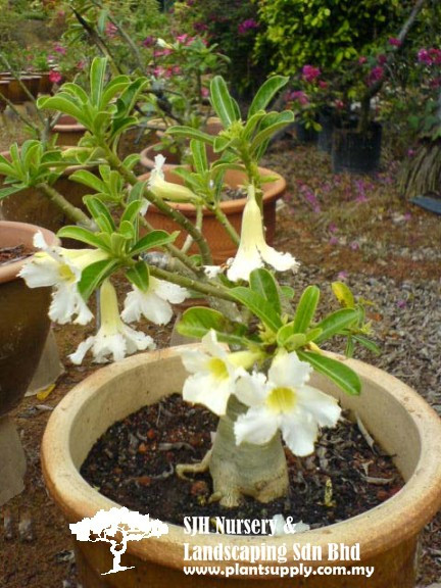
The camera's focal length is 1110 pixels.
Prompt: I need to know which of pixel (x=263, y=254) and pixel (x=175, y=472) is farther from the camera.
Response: That's pixel (x=175, y=472).

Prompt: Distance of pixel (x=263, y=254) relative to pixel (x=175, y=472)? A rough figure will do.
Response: Estimated: 284 mm.

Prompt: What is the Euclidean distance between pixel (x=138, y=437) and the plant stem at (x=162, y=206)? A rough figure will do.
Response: Around 281 mm, point to point.

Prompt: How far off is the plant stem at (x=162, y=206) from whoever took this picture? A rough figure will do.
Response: I'd say 976 mm.

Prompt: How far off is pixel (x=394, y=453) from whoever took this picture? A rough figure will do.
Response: Roughly 1102 mm from the viewpoint.

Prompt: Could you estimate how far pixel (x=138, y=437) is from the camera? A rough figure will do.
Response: It's 1142 mm away.

